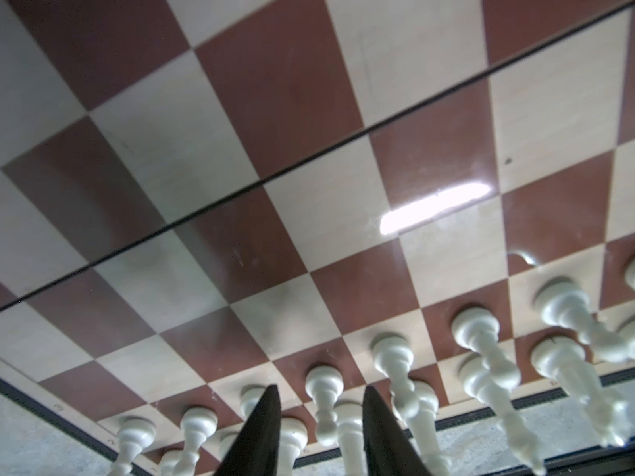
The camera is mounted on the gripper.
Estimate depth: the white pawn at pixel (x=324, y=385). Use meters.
0.108 m
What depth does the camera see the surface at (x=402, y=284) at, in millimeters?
92 mm
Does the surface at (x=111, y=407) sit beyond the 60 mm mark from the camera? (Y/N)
Y
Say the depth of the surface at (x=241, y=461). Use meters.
0.061 m
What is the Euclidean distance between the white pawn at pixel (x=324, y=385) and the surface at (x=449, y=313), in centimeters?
5.6 cm
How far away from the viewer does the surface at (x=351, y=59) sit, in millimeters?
63 mm
